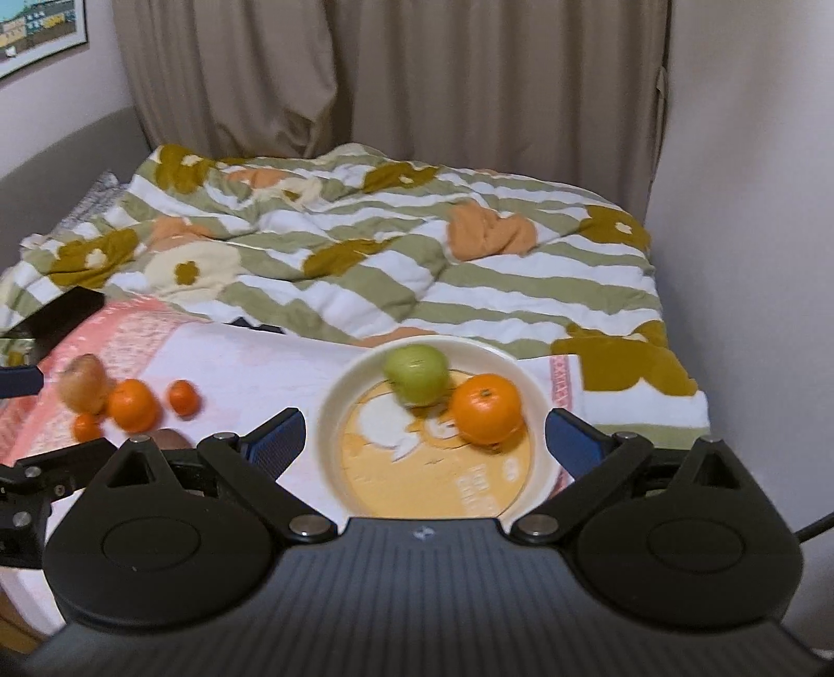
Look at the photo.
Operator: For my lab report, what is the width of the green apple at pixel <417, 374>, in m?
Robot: ~0.054 m
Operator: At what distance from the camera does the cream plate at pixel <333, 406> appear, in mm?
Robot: ~320 mm
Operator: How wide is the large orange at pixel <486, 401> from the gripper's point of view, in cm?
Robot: ~5.6 cm
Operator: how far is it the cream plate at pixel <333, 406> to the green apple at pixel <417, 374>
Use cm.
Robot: ~7.7 cm
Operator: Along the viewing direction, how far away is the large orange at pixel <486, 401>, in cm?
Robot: ~29.1 cm
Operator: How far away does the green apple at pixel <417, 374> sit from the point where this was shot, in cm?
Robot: ~31.6 cm
